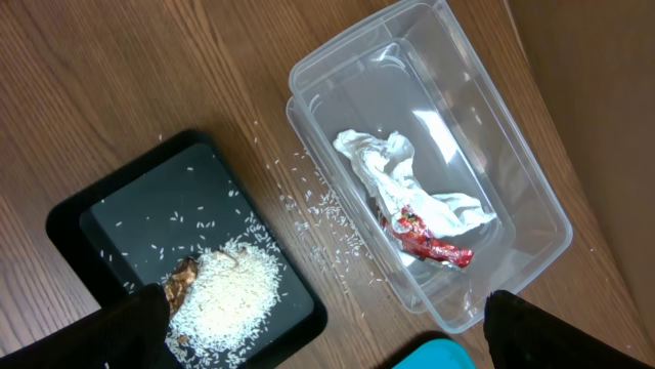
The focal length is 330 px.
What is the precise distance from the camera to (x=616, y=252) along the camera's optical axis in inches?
19.62

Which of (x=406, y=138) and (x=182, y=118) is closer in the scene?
(x=182, y=118)

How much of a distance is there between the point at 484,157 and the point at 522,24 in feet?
0.692

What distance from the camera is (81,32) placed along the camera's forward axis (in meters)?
0.367

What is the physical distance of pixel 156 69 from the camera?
0.381 metres

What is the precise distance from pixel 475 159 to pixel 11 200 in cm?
55.0

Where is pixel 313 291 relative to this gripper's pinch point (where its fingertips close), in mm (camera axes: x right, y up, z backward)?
(-19, -98, -319)

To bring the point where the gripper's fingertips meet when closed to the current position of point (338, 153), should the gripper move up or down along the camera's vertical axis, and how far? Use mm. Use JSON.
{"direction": "up", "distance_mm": 74}

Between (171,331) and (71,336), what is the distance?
1.215 feet

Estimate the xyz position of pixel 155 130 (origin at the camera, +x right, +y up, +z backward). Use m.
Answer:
(-0.201, 0.064, -0.381)

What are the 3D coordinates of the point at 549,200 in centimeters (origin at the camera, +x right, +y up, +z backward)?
(24.4, -1.6, -36.6)

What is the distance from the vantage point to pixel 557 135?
48.8 centimetres

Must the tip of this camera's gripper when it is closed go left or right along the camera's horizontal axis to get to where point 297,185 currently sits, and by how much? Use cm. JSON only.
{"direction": "left", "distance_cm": 3.9}

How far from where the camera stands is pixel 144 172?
14.72 inches

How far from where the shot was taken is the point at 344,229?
1.388ft

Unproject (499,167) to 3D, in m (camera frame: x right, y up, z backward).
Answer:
(0.214, 0.023, -0.416)

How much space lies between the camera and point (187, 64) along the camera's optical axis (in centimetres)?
38.8

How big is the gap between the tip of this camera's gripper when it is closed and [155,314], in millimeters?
46

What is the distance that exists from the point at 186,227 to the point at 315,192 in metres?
0.157

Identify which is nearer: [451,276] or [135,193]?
[135,193]

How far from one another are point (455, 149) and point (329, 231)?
0.205 m

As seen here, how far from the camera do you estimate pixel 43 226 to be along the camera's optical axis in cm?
36.0

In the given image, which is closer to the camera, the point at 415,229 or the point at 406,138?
the point at 415,229

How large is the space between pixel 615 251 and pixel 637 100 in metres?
0.241

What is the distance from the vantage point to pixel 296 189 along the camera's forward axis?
0.412m
